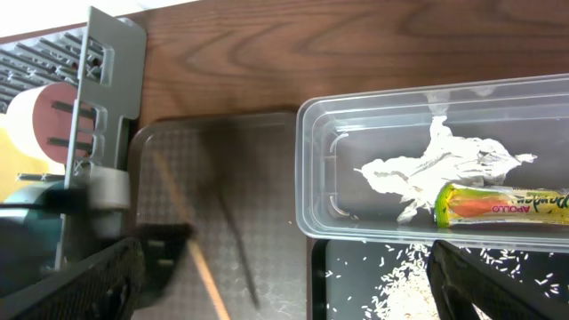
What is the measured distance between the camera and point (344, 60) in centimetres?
38.3

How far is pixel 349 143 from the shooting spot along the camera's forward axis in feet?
1.185

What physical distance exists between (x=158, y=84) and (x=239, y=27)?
163 mm

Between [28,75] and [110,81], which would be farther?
[28,75]

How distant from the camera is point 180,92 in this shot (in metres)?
0.458

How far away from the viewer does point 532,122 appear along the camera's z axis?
0.305 m

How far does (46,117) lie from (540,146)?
599mm

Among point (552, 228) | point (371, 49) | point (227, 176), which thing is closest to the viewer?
point (552, 228)

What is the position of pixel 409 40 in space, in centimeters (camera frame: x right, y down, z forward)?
(16.0, -14.9, 36.1)

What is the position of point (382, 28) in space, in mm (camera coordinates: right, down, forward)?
(131, -170, 373)

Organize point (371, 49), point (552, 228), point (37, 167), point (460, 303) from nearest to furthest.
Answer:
point (460, 303) → point (552, 228) → point (371, 49) → point (37, 167)

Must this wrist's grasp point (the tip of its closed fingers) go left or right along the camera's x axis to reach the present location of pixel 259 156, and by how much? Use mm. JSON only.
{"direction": "left", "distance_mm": 31}

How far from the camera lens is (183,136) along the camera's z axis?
0.441 meters

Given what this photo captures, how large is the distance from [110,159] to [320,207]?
32.2 cm

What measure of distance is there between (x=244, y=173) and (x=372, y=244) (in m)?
0.188

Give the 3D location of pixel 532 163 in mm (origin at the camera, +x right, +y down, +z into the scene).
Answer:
(263, 5, 299)

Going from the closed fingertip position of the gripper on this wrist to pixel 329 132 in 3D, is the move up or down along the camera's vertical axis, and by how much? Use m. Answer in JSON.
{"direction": "up", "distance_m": 0.068}

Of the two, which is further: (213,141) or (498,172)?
(213,141)

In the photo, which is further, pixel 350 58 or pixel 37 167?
pixel 37 167

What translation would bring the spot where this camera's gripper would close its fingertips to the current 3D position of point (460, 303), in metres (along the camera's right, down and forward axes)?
(0.051, 0.007, -0.013)

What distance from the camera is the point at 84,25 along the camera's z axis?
41.8 cm

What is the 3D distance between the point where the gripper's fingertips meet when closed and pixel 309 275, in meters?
0.276

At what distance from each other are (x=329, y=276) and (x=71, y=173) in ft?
1.161

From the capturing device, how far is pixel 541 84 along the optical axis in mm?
281

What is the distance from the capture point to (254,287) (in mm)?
373

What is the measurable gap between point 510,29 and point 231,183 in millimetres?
388

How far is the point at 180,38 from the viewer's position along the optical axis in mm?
474
